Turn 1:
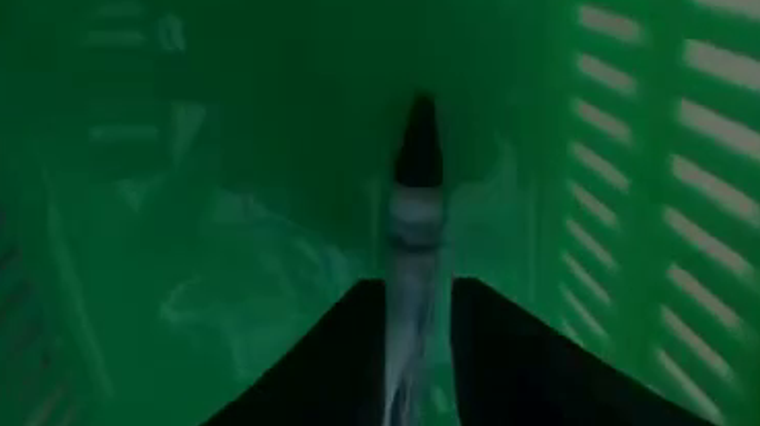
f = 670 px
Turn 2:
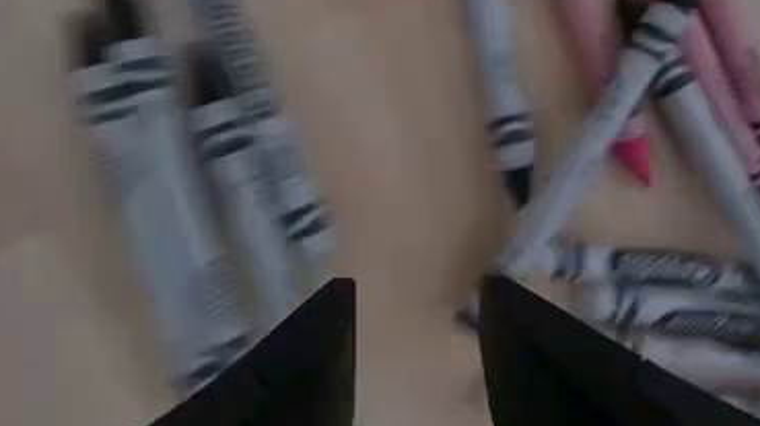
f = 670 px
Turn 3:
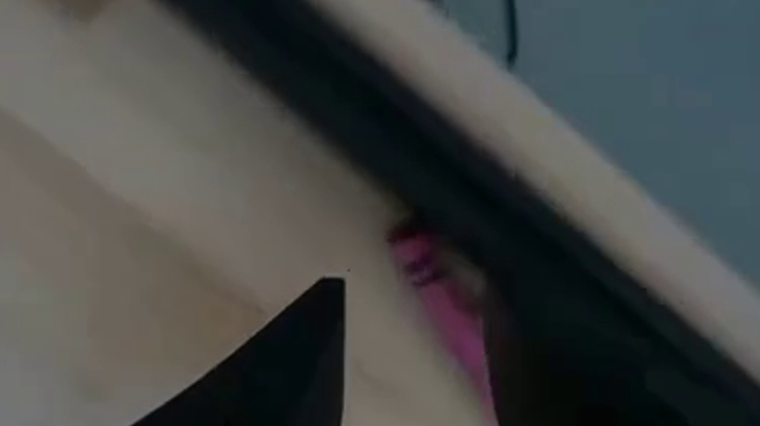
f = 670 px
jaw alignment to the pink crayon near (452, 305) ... right 12 mm, down 26 mm
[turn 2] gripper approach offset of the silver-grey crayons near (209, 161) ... 36 mm
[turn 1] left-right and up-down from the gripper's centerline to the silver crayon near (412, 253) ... left 2 mm, up 7 mm
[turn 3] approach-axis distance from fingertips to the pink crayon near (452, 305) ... 41 mm
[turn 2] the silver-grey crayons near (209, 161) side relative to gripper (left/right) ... left
